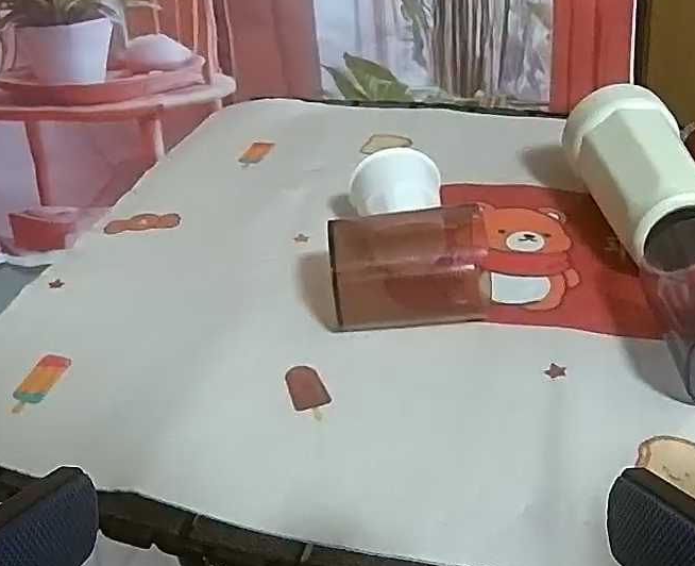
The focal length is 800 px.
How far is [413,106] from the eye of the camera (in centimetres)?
77.2

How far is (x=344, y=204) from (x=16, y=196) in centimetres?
67.4

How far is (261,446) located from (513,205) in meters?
0.289

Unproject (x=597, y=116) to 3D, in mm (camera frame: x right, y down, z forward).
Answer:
(178, -119, 540)

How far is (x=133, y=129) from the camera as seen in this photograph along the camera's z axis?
99.4cm

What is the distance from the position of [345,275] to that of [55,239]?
79.6cm

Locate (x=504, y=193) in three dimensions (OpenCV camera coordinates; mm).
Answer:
(122, -70, 608)

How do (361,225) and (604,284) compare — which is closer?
(361,225)

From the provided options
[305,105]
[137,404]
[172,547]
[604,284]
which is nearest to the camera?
[172,547]

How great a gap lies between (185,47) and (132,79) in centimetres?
8.3

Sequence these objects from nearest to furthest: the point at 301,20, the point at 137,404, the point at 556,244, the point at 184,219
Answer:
the point at 137,404
the point at 556,244
the point at 184,219
the point at 301,20

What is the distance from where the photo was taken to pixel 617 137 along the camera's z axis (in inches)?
20.40

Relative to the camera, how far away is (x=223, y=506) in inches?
14.64

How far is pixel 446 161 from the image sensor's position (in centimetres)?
65.8

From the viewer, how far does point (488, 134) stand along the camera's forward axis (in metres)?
0.700

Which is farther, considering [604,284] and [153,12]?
[153,12]

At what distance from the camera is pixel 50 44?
0.938 m

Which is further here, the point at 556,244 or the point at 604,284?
the point at 556,244

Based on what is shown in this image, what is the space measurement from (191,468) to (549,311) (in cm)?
23.5

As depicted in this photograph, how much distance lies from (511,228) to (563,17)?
42.4 cm

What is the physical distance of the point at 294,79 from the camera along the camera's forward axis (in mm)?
955

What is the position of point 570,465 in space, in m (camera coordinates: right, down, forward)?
(0.111, 0.090, 0.378)

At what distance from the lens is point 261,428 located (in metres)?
0.413
